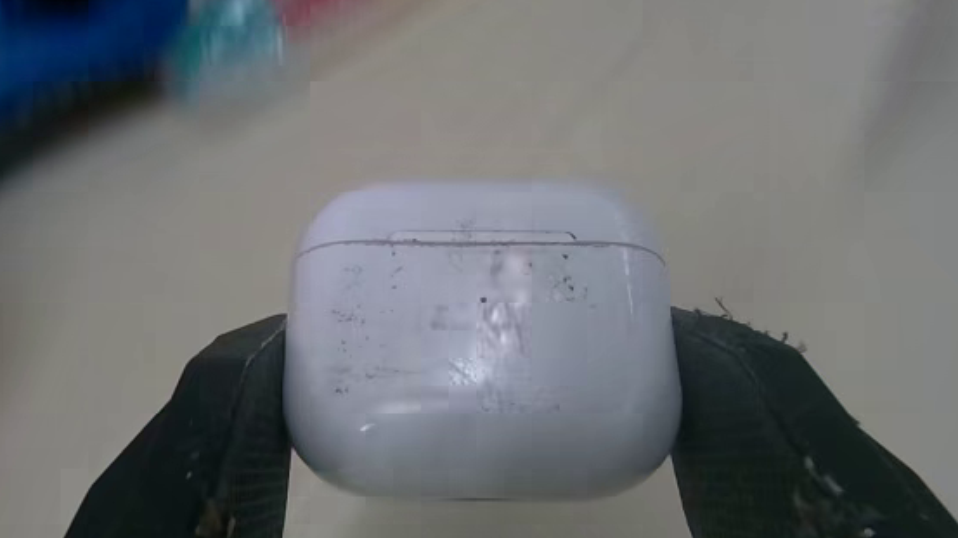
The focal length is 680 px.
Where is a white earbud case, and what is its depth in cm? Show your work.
Location: (485, 343)
Opposite edges: (286, 340), (673, 340)
Apparent size = 673 - 286 = 387 px
Physical size: about 4.9 cm
Distance from the camera = focal length * physical size / apparent size = 680 * 4.9 / 387 = 8.6 cm
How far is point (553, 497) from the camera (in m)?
0.08
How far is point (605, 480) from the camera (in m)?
0.08
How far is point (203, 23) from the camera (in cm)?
37.9
